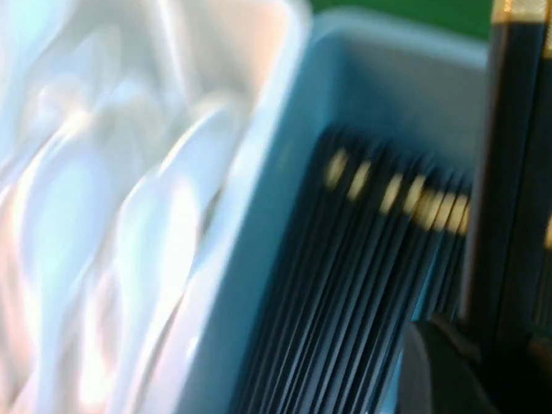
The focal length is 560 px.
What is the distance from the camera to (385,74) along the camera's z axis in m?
0.324

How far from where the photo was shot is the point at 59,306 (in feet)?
0.793

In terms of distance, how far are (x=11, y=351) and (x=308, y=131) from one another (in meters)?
0.210

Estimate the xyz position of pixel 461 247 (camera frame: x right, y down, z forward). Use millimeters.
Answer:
(113, 25, 342)

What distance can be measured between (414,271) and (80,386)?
0.199 m

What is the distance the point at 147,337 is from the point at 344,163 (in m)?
0.178

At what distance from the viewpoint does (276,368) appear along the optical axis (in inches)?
3.70

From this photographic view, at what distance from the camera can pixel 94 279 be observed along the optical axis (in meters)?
0.249

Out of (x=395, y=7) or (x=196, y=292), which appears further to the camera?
(x=395, y=7)

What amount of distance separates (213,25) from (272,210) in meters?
0.115

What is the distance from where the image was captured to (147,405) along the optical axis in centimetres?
22.9

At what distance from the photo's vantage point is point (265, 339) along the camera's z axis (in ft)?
1.055

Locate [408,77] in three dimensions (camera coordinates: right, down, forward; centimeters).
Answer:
(7.5, -7.4, 32.1)

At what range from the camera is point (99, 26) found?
0.327 m

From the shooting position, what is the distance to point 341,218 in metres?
0.349

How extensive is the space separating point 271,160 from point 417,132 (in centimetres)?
10.9

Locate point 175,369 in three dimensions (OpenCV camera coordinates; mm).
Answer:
(-43, 69, 236)

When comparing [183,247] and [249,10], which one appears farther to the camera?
[249,10]

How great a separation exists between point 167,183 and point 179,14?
0.409ft

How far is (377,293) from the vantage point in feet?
1.089

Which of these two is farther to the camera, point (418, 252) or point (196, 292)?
point (418, 252)
